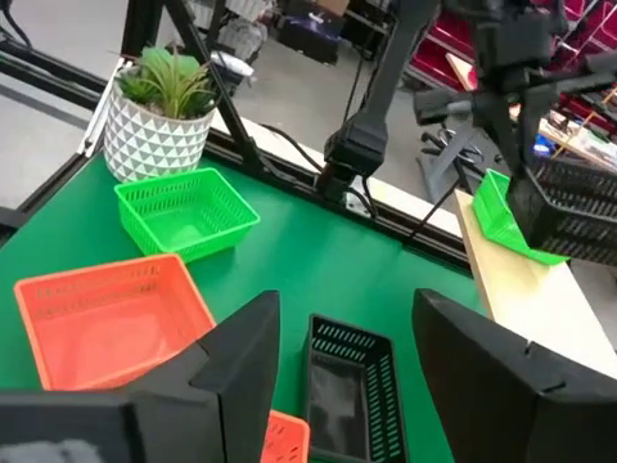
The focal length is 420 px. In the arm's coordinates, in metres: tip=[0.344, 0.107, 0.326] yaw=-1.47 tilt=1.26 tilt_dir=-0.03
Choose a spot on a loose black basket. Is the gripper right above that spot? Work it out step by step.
Loose black basket: pixel (348, 374)
Spot straight below the gripper: below the image
Offset right in the image ≈ 0.168 m
Offset up in the image ≈ 0.205 m
Image right, in the arm's axes = (cos(yaw), sin(yaw)) = (cos(-1.47), sin(-1.47)) = (0.101, -0.995)
Image up, in the arm's axes = (-sin(yaw), cos(yaw)) = (0.995, 0.101)
Move = offset right * image right + offset up * image up = 0.168 * (0.101, -0.995) + 0.205 * (0.995, 0.101) = (0.221, -0.146) m
New position = tip + move = (0.344, 0.107) + (0.221, -0.146) = (0.565, -0.039) m
Length of the move = sqrt(0.221^2 + (-0.146)^2) = 0.265 m
Lined up (within 0.02 m)? 0.265 >= 0.02, so no
